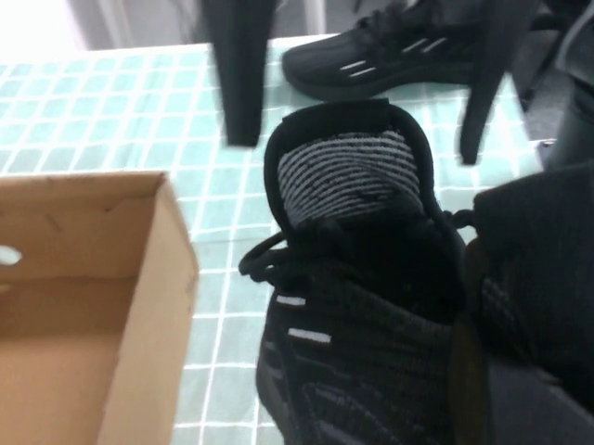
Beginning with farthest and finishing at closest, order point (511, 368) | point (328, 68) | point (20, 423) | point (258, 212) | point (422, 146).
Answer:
point (328, 68)
point (258, 212)
point (20, 423)
point (422, 146)
point (511, 368)

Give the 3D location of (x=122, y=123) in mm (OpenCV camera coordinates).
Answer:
(-190, -120, 628)

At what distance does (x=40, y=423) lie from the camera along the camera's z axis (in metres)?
0.422

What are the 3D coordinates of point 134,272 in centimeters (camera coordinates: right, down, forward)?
(-13.9, 3.6, 48.9)

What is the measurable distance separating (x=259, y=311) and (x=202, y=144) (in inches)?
8.51

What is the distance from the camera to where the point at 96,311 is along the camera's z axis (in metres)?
0.477

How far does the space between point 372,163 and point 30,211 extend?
354 millimetres

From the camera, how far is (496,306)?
0.344 ft

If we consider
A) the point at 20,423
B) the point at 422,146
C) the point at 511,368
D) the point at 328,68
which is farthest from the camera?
the point at 328,68

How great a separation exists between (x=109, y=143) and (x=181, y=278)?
0.244 metres

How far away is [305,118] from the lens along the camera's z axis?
0.541ft

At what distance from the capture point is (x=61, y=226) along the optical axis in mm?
450

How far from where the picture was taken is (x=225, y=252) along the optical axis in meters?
0.501

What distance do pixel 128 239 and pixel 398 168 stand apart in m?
0.333

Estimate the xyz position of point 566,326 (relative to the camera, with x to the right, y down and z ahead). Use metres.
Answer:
(0.044, 0.016, 0.091)

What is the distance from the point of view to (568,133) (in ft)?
1.604

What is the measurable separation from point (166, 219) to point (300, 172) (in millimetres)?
257

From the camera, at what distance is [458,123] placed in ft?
1.865

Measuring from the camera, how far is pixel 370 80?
1.980 feet

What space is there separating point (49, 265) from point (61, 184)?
105 millimetres

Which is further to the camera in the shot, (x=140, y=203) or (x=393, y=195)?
(x=140, y=203)

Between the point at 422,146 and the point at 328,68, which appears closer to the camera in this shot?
the point at 422,146

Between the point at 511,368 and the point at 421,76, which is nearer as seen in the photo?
the point at 511,368
